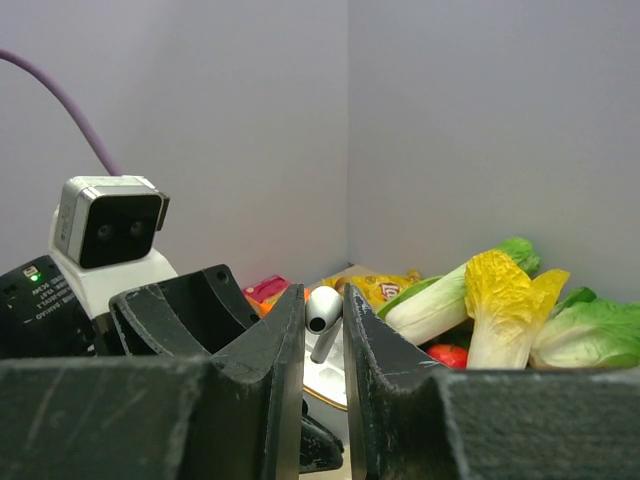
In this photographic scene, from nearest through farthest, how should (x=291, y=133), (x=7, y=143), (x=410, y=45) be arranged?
(x=7, y=143)
(x=410, y=45)
(x=291, y=133)

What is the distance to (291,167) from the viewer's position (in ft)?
2.89

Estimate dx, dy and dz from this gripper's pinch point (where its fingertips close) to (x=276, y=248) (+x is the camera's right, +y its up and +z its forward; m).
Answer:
(-0.118, 0.012, 0.770)

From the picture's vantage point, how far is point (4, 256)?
0.58m

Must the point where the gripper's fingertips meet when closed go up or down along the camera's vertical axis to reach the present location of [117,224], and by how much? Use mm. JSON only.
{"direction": "up", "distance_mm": 29}

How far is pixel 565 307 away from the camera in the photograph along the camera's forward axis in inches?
23.60

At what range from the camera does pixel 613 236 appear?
1.973 feet

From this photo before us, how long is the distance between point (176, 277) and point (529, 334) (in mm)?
494

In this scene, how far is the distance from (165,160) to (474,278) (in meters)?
0.56

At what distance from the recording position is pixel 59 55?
0.56 m

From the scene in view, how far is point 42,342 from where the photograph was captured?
0.705 feet

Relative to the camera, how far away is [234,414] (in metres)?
0.05

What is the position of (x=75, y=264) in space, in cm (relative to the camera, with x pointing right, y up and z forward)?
(-12.4, -0.9, 19.2)

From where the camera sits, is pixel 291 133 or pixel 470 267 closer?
pixel 470 267

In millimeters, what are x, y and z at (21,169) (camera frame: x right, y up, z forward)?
(-446, 111, 566)

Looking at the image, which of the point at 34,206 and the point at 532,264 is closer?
the point at 34,206

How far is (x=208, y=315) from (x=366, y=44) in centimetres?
80.6

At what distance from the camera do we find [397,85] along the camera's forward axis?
82.0 cm

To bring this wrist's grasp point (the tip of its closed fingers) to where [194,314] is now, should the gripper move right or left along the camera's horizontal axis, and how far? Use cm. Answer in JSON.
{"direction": "left", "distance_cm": 7.2}

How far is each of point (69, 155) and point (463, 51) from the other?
2.233 ft

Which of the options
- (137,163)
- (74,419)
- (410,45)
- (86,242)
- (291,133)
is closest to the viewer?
(74,419)

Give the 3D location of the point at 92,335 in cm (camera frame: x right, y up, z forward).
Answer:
(-11.8, -4.5, 19.5)

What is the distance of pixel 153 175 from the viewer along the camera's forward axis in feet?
2.26

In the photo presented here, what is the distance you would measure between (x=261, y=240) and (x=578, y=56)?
66.2 cm

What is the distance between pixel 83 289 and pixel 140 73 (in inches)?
22.27

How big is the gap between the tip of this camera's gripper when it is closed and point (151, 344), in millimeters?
81

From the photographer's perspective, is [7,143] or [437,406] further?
[7,143]
